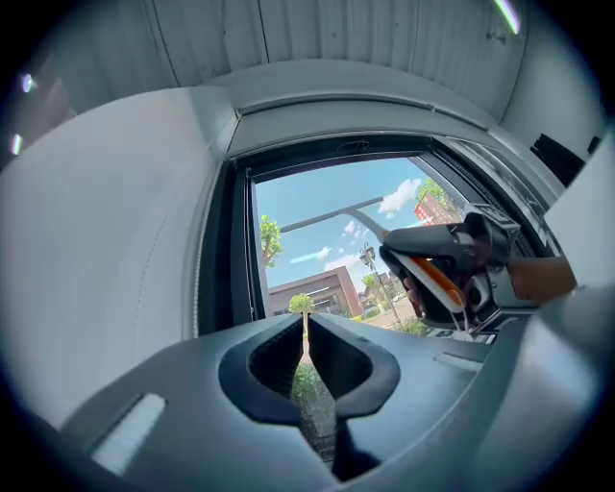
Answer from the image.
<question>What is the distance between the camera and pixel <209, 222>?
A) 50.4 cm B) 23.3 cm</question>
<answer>B)</answer>
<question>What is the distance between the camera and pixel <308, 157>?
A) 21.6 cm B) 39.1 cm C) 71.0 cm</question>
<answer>B)</answer>
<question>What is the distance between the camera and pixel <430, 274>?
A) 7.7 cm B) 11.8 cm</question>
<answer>B)</answer>
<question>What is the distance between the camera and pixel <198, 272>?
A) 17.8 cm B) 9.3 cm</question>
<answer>A)</answer>
